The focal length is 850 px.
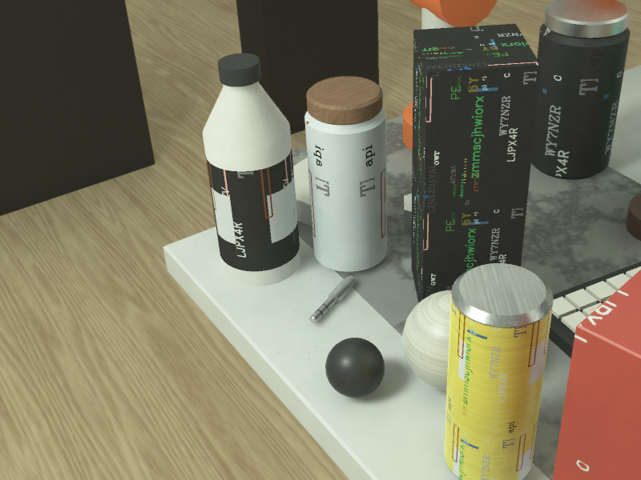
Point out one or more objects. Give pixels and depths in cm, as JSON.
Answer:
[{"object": "jar", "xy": [579, 86], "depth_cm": 73.2}, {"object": "box", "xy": [469, 150], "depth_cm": 55.3}, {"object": "plug", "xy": [333, 298], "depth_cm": 65.3}, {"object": "ball", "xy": [355, 367], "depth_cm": 55.1}]

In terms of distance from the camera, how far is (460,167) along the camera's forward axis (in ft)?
1.838

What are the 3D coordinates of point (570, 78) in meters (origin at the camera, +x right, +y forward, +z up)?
(0.214, 0.731, 0.139)

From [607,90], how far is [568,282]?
186 millimetres

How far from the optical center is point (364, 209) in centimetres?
65.1

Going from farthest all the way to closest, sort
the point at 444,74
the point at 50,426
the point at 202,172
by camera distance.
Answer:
the point at 202,172
the point at 50,426
the point at 444,74

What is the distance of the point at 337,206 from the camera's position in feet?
2.127

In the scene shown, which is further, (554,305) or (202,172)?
(202,172)

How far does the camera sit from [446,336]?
21.10 inches

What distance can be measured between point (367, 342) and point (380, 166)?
0.481 feet

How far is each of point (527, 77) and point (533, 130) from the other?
1.48 inches

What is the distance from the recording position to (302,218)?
75.1 cm

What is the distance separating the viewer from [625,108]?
0.905m

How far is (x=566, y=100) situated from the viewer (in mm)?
743

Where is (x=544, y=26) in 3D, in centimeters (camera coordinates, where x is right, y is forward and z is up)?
(19.6, 74.5, 18.7)

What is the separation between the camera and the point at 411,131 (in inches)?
32.83

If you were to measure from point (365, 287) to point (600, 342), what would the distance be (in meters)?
0.341

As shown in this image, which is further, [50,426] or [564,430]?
[50,426]
